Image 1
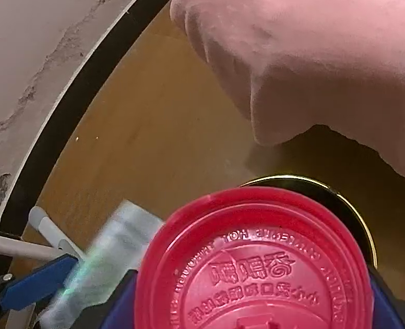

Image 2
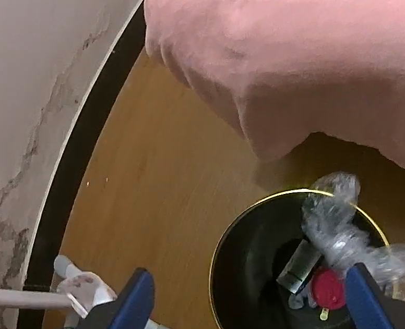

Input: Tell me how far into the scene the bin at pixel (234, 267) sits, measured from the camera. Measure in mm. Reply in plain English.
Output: The camera is 443 millimeters from the bin at pixel (234, 267).
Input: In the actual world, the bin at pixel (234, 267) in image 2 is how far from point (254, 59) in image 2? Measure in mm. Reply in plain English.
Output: Estimated: 291 millimeters.
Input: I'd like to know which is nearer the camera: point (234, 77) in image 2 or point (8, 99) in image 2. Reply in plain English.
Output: Point (234, 77) in image 2 is closest.
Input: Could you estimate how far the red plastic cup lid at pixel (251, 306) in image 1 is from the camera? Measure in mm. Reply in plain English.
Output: 97 millimeters or so.
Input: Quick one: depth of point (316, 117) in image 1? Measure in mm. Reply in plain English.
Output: Around 383 millimeters.
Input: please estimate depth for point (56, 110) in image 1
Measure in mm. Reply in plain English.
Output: Roughly 857 millimeters from the viewpoint.
